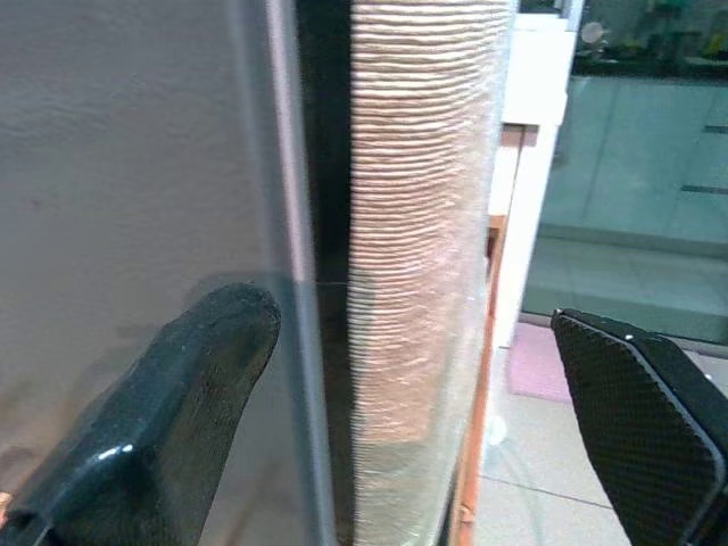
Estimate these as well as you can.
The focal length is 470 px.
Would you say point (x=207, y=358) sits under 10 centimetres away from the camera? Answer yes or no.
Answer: yes
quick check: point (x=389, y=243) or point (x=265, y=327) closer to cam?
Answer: point (x=265, y=327)
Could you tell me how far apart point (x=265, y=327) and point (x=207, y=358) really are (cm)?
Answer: 2.7 centimetres
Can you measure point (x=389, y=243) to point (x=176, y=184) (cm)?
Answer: 5.6 centimetres
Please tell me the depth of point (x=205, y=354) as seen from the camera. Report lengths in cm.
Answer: 7.0 centimetres
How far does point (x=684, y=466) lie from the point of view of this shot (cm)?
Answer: 6.3 centimetres
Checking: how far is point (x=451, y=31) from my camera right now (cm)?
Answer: 10.3 centimetres
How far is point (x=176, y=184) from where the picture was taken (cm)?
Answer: 11.5 centimetres
